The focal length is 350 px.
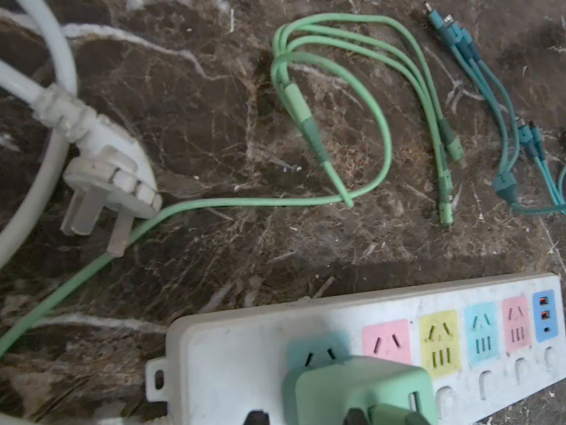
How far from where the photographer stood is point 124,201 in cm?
13.3

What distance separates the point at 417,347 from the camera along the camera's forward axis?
184 millimetres

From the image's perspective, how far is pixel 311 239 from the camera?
197 millimetres

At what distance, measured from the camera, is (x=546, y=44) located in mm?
381

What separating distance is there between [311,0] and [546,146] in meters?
0.29

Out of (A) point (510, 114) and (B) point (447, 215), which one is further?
(A) point (510, 114)

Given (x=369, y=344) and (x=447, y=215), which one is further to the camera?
(x=447, y=215)

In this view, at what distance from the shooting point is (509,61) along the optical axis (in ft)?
1.10

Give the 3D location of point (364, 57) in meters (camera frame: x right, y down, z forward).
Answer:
(0.055, -0.097, 0.238)

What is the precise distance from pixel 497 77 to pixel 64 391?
0.38 m

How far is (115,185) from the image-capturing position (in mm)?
126

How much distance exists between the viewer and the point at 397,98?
248 mm

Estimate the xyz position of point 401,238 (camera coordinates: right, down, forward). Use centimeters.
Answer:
(8.1, 1.7, 23.2)

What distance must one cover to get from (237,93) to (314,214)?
7.3 centimetres

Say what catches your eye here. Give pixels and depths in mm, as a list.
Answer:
- power strip [241, 353]: 137 mm

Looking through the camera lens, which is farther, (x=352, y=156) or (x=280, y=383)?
(x=352, y=156)

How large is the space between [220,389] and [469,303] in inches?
6.31

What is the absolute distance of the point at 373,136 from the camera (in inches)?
9.13
